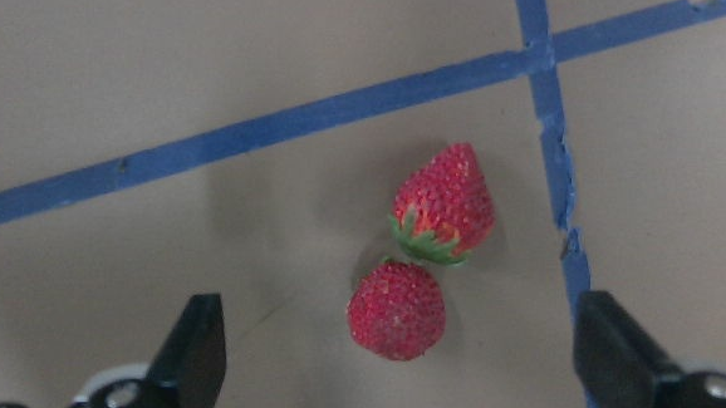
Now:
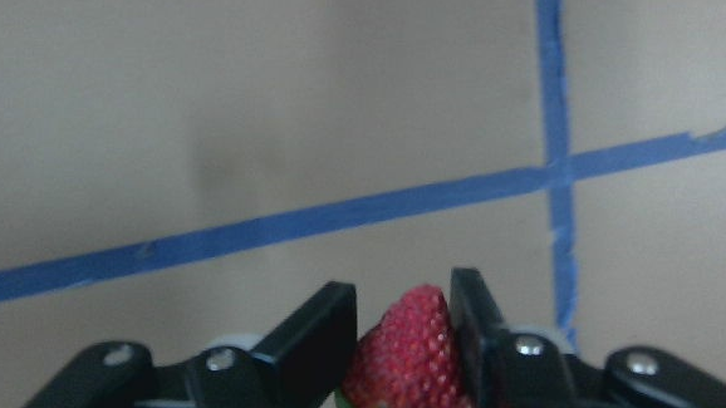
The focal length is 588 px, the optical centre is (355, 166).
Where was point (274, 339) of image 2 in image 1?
on the gripper
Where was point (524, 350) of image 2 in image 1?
on the gripper
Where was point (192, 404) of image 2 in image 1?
on the gripper
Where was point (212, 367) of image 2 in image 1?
on the gripper
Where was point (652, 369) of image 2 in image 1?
on the gripper
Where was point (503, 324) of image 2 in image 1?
on the gripper
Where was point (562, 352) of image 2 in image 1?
on the gripper
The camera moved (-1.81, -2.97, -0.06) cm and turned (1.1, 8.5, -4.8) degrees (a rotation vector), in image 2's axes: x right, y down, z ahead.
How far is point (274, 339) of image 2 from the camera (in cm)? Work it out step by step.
In image 1: it moves with the camera, so can't triangulate
Depth: about 11.8 cm
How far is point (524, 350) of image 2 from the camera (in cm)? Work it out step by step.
In image 1: it moves with the camera, so can't triangulate
Depth: about 11.3 cm
